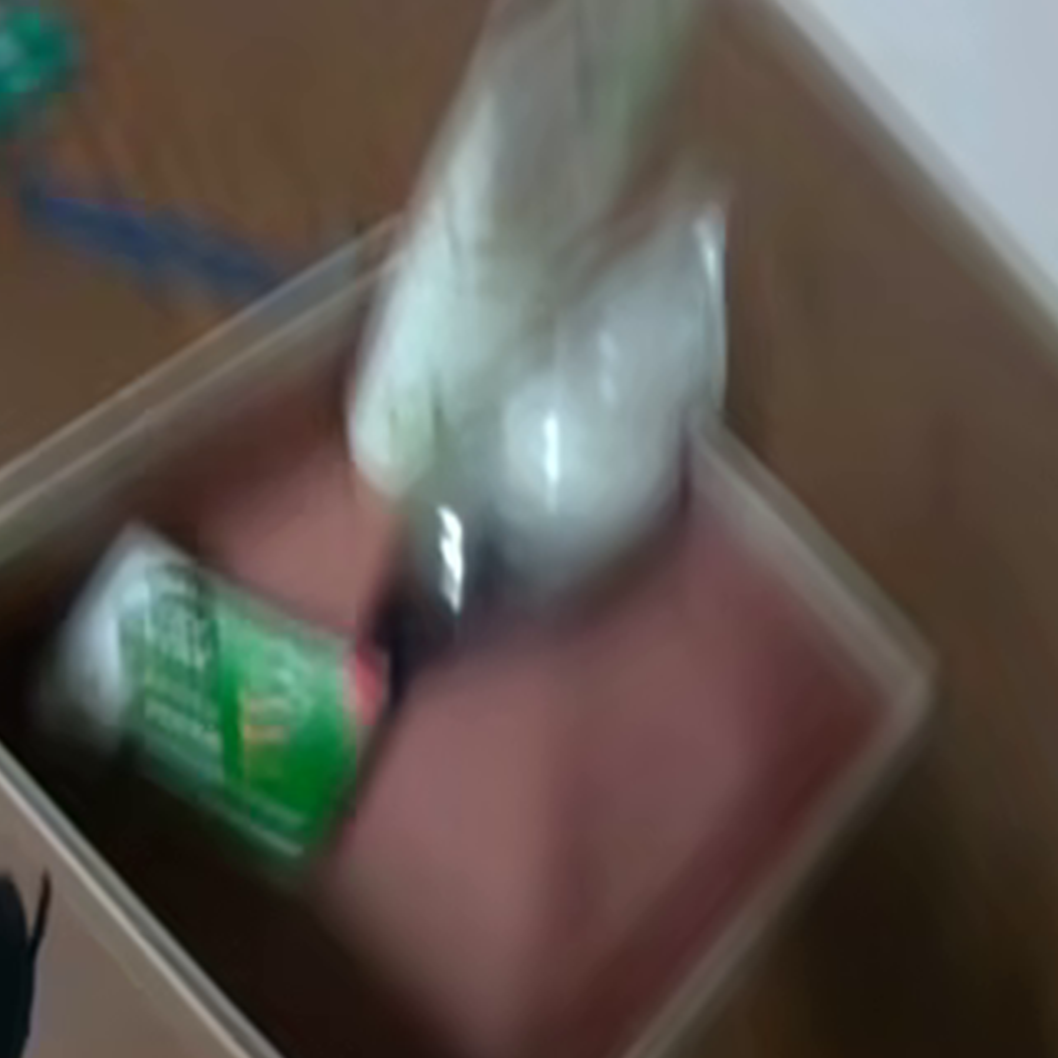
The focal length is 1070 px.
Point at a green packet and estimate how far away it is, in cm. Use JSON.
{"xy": [205, 683], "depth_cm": 29.3}
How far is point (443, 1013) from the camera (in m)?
0.314
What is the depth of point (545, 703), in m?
0.356
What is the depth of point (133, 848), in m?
0.303
